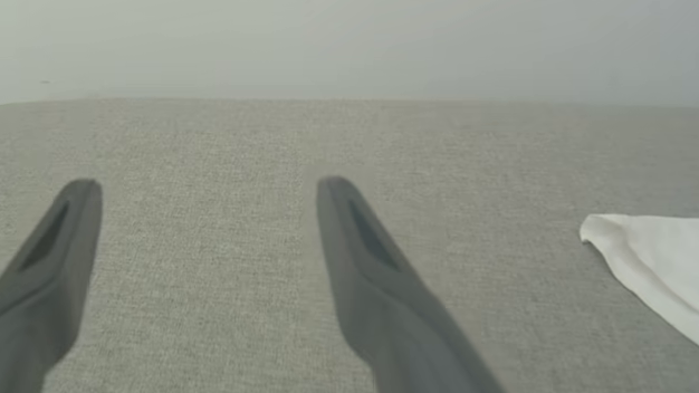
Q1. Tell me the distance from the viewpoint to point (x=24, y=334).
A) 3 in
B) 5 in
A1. A

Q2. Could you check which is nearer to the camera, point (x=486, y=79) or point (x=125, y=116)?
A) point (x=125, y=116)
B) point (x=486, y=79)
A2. A

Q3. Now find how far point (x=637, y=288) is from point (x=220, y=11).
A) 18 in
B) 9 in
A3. A

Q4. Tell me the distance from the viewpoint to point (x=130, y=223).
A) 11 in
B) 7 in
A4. A

